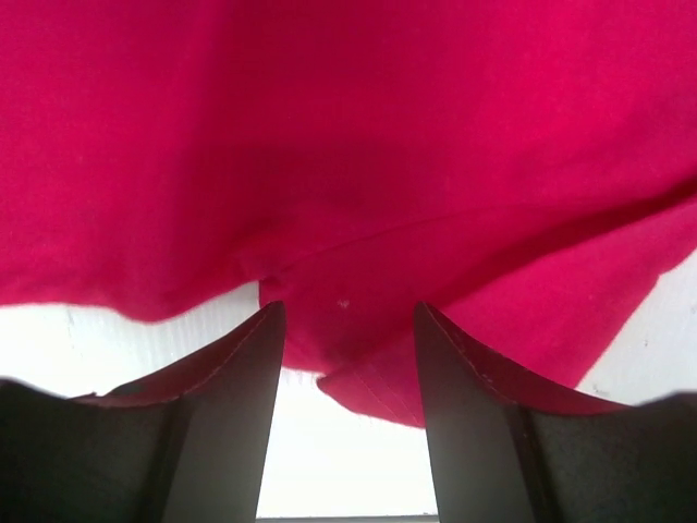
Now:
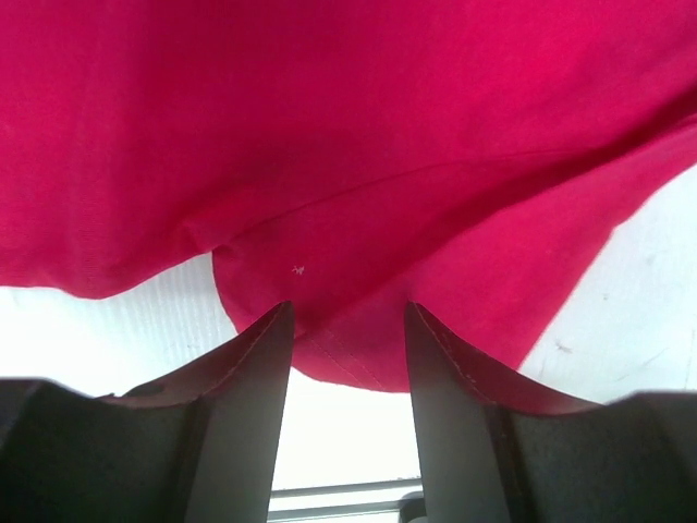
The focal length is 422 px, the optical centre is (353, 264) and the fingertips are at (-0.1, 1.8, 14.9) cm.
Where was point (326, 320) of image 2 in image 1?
[369, 354]
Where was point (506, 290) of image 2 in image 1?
[548, 334]
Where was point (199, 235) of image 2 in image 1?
[248, 266]
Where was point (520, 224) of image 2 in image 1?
[564, 269]
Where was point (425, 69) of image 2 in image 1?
[478, 114]
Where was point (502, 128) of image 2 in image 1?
[551, 175]
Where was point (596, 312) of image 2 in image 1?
[637, 357]
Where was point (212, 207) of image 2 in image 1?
[263, 239]
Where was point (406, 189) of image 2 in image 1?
[454, 229]
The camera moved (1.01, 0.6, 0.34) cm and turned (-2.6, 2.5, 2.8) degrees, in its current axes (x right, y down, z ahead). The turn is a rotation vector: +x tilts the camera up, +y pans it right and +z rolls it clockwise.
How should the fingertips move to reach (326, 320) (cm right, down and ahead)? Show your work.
In image 1: (369, 354)
Lens distortion: small
Corrected for the turn = (369, 354) rotated by (2.6, -2.5, -2.8) degrees = (354, 334)
Disparity in x = 354 - 326 = 28 px
Pixels from centre = 354 - 353 = 1 px
Depth = (focal length * move right - pixels from centre * move ahead) / disparity = (422 * 1.01 - 1 * 0.34) / 28 = (426.22 - 0.34) / 28 = 425.88 / 28 = 15.2 cm
Right of the camera = (x - centre x) * depth / focal length = (326 - 353) * 15.2 / 422 = -1.0 cm
Down from the camera = (y - centre y) * depth / focal length = (320 - 264) * 15.2 / 422 = 2.0 cm
Offset = (right, down, depth) - fingertips = (-1.0, 2.0, 15.2) - (-0.1, 1.8, 14.9) = (-0.9, 0.2, 0.3) cm
Between the fingers? yes
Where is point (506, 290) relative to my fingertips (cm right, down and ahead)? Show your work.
In image 1: (548, 334)
Lens distortion: small
Corrected for the turn = (548, 334) rotated by (2.6, -2.5, -2.8) degrees = (528, 304)
Disparity in x = 528 - 506 = 22 px
Pixels from centre = 528 - 353 = 175 px
Depth = (focal length * move right - pixels from centre * move ahead) / disparity = (422 * 1.01 - 175 * 0.34) / 22 = (426.22 - 59.5) / 22 = 366.72 / 22 = 16.7 cm
Right of the camera = (x - centre x) * depth / focal length = (506 - 353) * 16.7 / 422 = 6.1 cm
Down from the camera = (y - centre y) * depth / focal length = (290 - 264) * 16.7 / 422 = 1.0 cm
Offset = (right, down, depth) - fingertips = (6.1, 1.0, 16.7) - (-0.1, 1.8, 14.9) = (6.2, -0.8, 1.8) cm
Between the fingers? no
